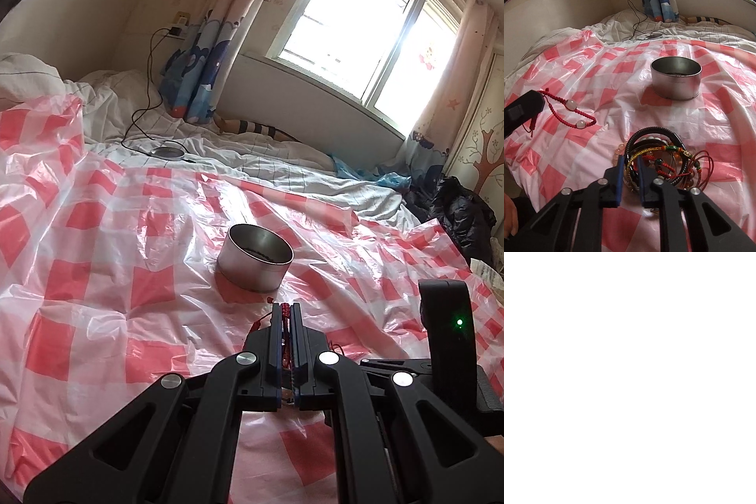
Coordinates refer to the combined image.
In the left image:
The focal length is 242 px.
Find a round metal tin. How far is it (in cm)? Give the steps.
Pixel: (255, 261)
Opposite edges: (222, 245), (286, 272)
Apparent size = √((286 - 222)² + (272 - 245)²) = 69 px
Actual size ≈ 9.0 cm
Depth = focal length · actual size / apparent size = 242 · 9.0 / 69 = 31.6 cm
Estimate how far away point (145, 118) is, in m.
0.640
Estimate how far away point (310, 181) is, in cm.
83.5
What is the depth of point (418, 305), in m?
0.448
